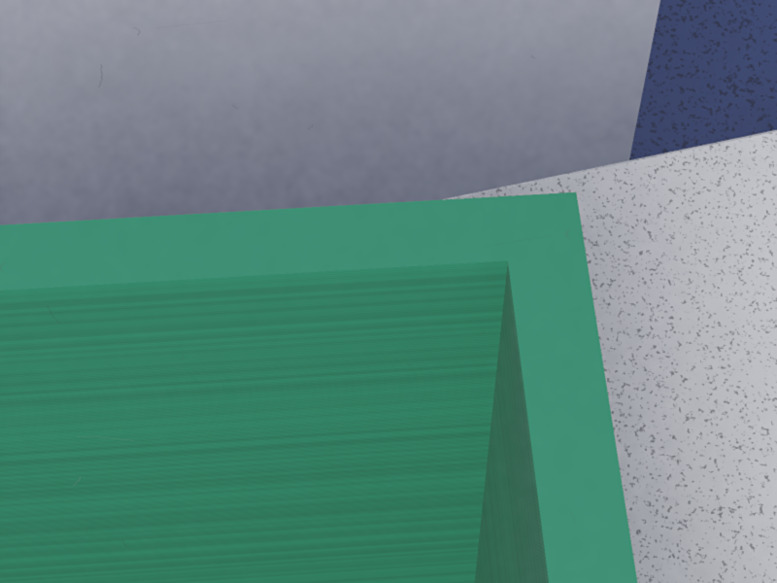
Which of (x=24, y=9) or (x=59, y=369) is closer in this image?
(x=59, y=369)

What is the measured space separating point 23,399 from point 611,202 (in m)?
0.235

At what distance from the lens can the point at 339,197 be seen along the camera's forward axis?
3.468ft

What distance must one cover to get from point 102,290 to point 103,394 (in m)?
0.036

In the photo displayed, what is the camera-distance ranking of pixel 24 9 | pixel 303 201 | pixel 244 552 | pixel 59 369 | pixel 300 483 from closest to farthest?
pixel 59 369 → pixel 300 483 → pixel 244 552 → pixel 24 9 → pixel 303 201

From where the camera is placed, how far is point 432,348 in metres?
0.311

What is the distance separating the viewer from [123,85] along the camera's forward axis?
92.1 centimetres

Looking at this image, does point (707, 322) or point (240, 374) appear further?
point (707, 322)

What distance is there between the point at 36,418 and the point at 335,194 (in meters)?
0.736

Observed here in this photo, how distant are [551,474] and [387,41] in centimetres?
69.9

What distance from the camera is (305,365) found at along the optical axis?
1.028 ft

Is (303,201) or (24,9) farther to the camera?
(303,201)

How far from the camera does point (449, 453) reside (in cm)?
34.7

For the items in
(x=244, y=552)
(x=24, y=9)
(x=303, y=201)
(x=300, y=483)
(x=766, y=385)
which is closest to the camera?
(x=300, y=483)

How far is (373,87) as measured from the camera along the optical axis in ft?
3.203

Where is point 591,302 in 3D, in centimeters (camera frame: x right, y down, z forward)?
(3.4, 0.2, 28.4)

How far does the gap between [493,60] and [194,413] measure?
2.238ft

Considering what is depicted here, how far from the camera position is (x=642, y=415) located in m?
0.467

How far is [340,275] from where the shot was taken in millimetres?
289

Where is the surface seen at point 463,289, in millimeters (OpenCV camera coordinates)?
(13, 0, 295)

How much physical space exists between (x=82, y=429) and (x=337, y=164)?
0.708m

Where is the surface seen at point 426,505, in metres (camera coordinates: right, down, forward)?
(0.008, 0.046, 0.367)

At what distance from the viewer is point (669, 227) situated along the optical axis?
1.640ft
